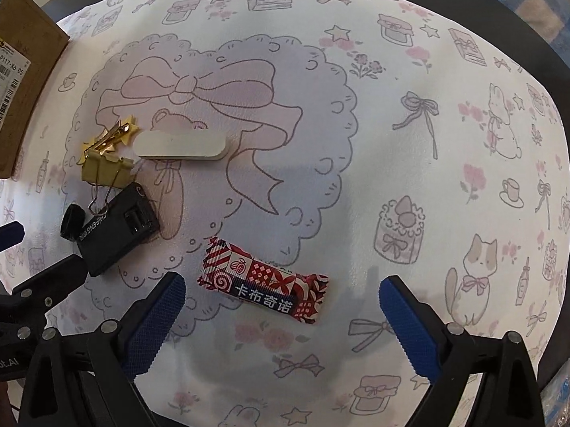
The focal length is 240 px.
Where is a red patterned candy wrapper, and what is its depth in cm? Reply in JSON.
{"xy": [263, 280], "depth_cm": 11.7}
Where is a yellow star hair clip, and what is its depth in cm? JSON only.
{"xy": [110, 138], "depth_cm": 13.7}
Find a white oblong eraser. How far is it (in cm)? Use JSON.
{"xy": [182, 145], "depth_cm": 13.1}
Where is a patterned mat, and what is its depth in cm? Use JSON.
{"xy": [401, 194], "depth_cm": 12.3}
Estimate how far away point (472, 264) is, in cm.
11.6
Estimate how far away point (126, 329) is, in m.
0.065
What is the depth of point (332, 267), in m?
0.123
